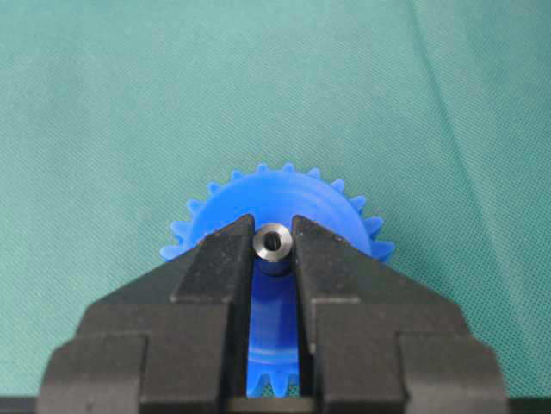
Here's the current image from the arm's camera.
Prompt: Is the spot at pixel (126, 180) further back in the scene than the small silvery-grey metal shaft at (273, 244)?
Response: Yes.

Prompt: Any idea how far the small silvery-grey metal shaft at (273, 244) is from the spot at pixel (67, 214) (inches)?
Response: 4.4 inches.

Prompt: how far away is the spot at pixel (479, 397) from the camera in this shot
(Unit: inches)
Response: 3.1 inches.

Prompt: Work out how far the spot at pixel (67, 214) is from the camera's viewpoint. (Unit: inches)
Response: 8.9 inches.

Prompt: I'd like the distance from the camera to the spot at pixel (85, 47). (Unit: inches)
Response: 10.2 inches.

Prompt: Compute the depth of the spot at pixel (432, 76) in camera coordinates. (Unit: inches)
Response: 9.8 inches.

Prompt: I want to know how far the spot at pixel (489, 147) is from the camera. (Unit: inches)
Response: 9.2 inches.

